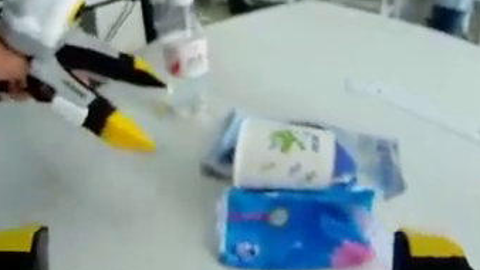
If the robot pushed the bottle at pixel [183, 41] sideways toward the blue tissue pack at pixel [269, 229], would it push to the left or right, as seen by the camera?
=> right
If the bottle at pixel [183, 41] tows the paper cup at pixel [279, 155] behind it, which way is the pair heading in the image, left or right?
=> left
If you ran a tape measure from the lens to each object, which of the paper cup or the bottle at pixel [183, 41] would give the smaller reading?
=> the paper cup
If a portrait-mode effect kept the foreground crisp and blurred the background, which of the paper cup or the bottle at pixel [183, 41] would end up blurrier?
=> the bottle
